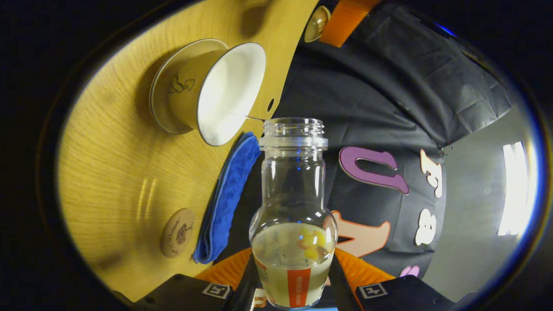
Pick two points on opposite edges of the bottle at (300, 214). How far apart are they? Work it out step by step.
Real size ≈ 4.9 cm
Edges: (255, 214), (331, 214)
Size in pixels = 331 − 255 = 76 px
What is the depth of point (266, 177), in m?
0.09
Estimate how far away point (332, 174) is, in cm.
59.1
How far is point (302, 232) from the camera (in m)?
0.09
